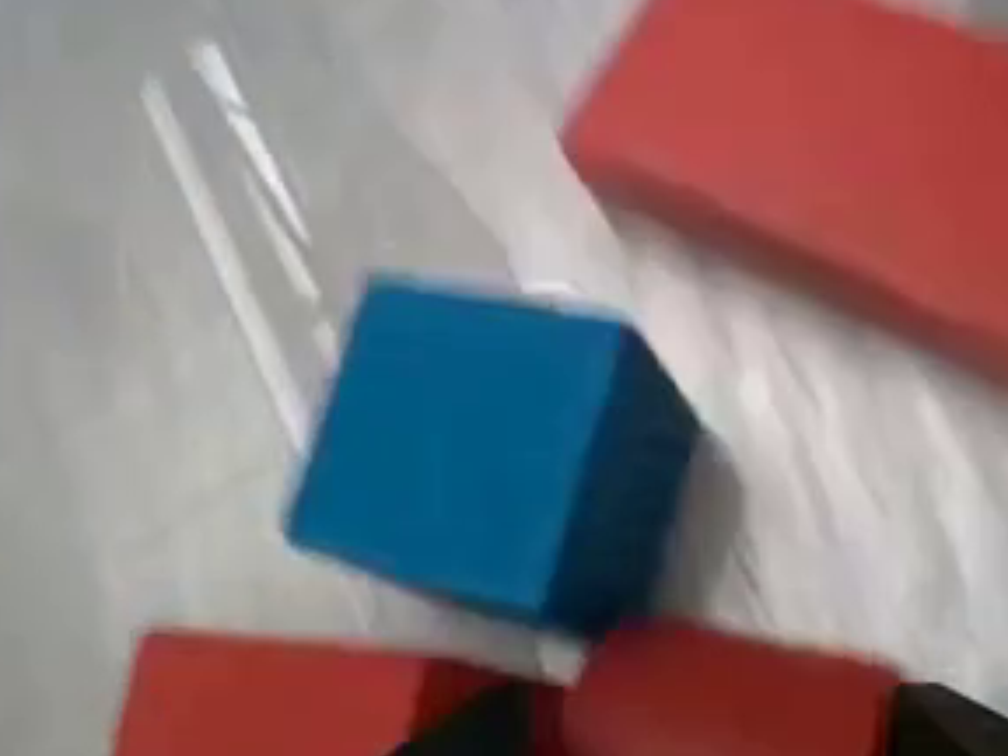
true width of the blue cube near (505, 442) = 40 mm
